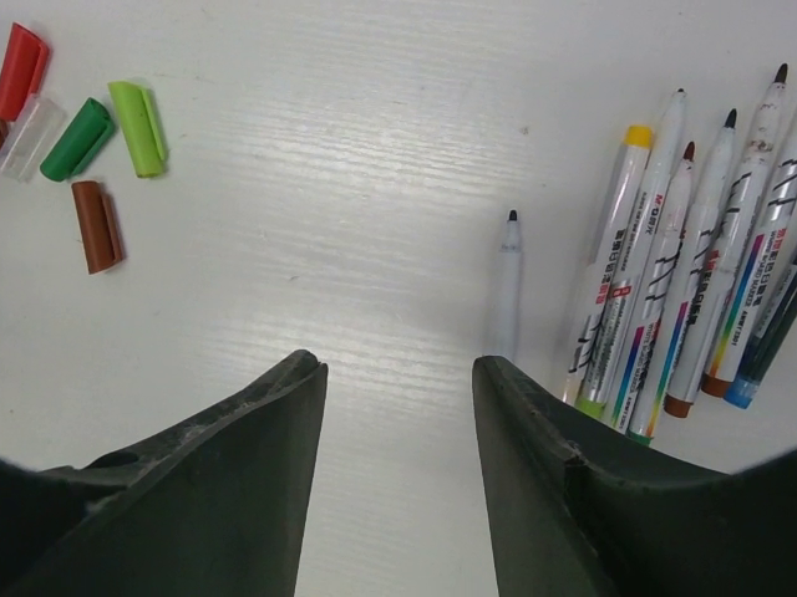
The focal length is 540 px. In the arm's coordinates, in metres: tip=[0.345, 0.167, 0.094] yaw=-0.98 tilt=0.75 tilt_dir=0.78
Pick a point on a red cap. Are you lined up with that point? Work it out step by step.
Red cap: at (26, 49)
Going straight down, the gripper lands at: (432, 312)
Offset right in the image ≈ -0.181 m
Offset up in the image ≈ 0.113 m
Image right, in the arm's axes = (cos(yaw), sin(yaw)) = (cos(-0.98), sin(-0.98)) = (0.557, -0.830)
Image up, in the arm's axes = (-sin(yaw), cos(yaw)) = (0.830, 0.557)
Move = offset right × image right + offset up × image up = -0.181 × (0.557, -0.830) + 0.113 × (0.830, 0.557) = (-0.007, 0.213) m
Target = tip + move = (0.345, 0.167) + (-0.007, 0.213) = (0.338, 0.380) m
Distance to move = √((-0.007)² + 0.213²) = 0.213 m
Lined up (within 0.02 m)? 0.213 ≥ 0.02, so no
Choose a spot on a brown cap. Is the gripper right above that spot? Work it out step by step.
Brown cap: at (103, 248)
Going straight down, the gripper lands at: (432, 312)
Offset right in the image ≈ -0.150 m
Offset up in the image ≈ 0.026 m
Image right, in the arm's axes = (cos(yaw), sin(yaw)) = (cos(-0.98), sin(-0.98)) = (0.557, -0.830)
Image up, in the arm's axes = (-sin(yaw), cos(yaw)) = (0.830, 0.557)
Move = offset right × image right + offset up × image up = -0.150 × (0.557, -0.830) + 0.026 × (0.830, 0.557) = (-0.062, 0.139) m
Target = tip + move = (0.345, 0.167) + (-0.062, 0.139) = (0.283, 0.306) m
Distance to move = √((-0.062)² + 0.139²) = 0.152 m
Lined up (within 0.02 m)? 0.152 ≥ 0.02, so no
